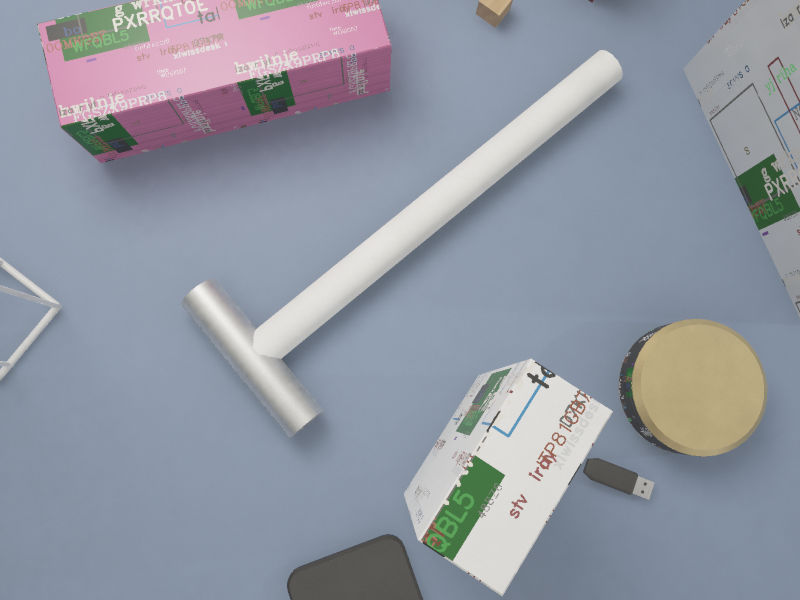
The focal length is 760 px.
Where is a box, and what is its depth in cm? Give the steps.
Pixel: (207, 67)
Edge pixels: (54, 96), (383, 18)
Size in the image = sqrt((383 - 54)^2 + (96 - 18)^2) = 338 px
True size: about 20.1 cm
Distance = focal length * true size / size in the image = 760 * 20.1 / 338 = 45.2 cm
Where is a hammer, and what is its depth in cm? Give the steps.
Pixel: (381, 251)
Edge pixels: (234, 369), (616, 59)
Size in the image = sqrt((616 - 234)^2 + (369 - 59)^2) = 492 px
True size: about 32.2 cm
Distance = focal length * true size / size in the image = 760 * 32.2 / 492 = 49.7 cm
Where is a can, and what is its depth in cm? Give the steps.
Pixel: (693, 388)
Edge pixels: (619, 388), (766, 388)
Size in the image = 766 - 619 = 147 px
True size: about 8.8 cm
Distance = focal length * true size / size in the image = 760 * 8.8 / 147 = 45.5 cm
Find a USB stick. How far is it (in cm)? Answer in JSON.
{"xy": [618, 478], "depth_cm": 48.7}
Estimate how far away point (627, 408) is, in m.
0.488
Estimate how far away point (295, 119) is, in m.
0.522
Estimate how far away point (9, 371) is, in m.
0.493
